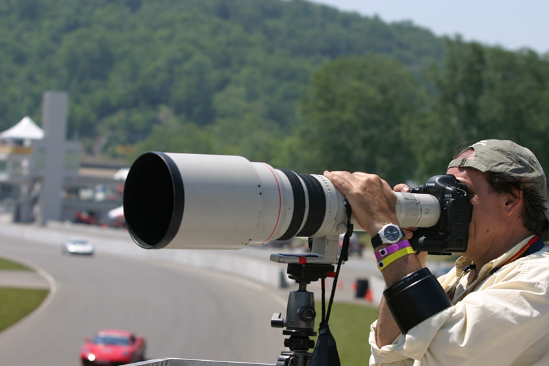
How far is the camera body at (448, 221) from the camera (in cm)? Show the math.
Edge pixels: (440, 174), (440, 255)
True span ≈ 29.5 cm
Apparent span = 255 - 174 = 81 px
Focal length ≈ 780 px
Depth = focal length × true span / apparent span = 780 × 29.5 / 81 = 284.1 cm
